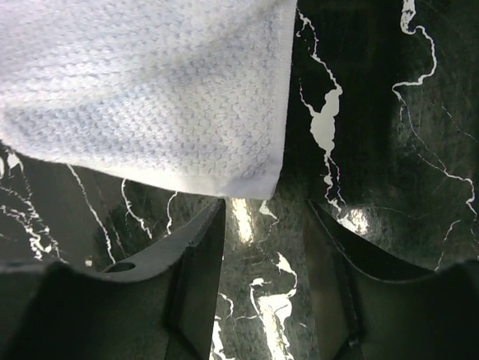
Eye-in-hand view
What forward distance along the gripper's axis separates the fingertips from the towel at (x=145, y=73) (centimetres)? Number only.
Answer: 2.9
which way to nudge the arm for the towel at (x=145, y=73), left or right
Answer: left
